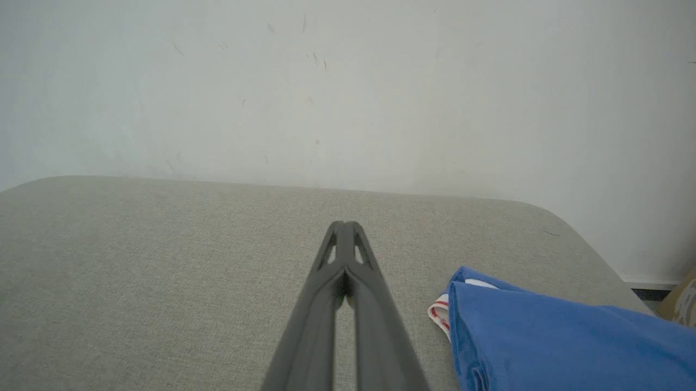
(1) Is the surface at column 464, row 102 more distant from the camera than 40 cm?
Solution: yes
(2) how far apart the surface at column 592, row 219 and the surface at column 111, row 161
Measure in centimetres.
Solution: around 116.7 cm
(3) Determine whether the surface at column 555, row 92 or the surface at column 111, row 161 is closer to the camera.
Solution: the surface at column 555, row 92
